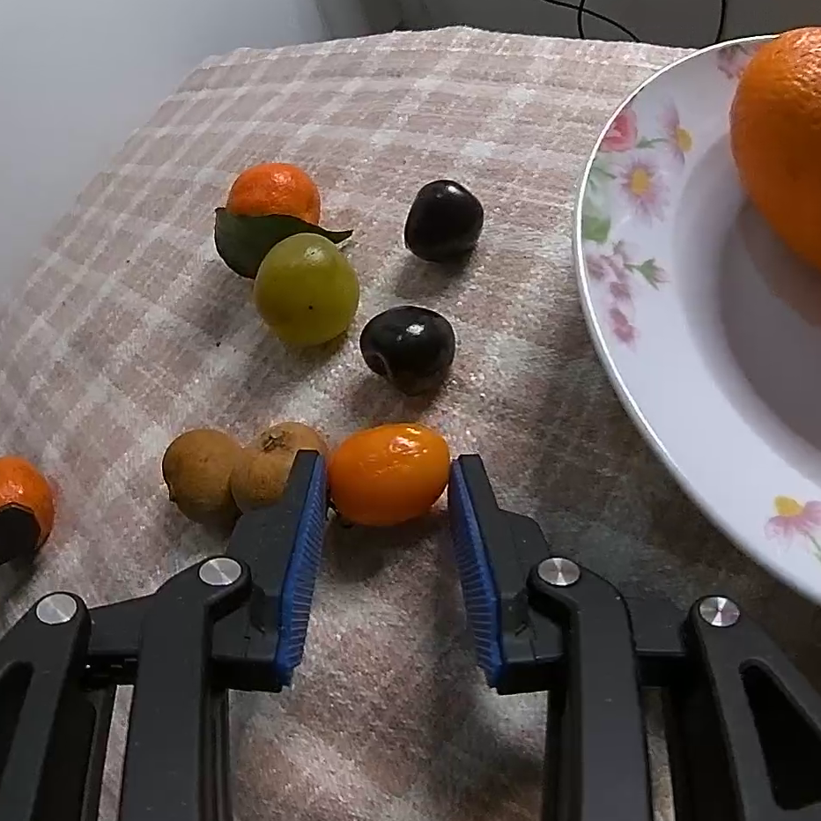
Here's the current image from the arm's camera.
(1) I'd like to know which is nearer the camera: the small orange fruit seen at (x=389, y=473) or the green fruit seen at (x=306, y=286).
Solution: The small orange fruit.
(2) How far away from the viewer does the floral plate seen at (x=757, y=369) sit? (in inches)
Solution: About 4.3 inches.
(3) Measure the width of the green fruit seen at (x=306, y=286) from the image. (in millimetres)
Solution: About 32 millimetres.
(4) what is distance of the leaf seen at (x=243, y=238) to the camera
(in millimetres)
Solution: About 186 millimetres.
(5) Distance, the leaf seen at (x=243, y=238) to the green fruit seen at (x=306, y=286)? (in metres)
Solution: About 0.043 metres.
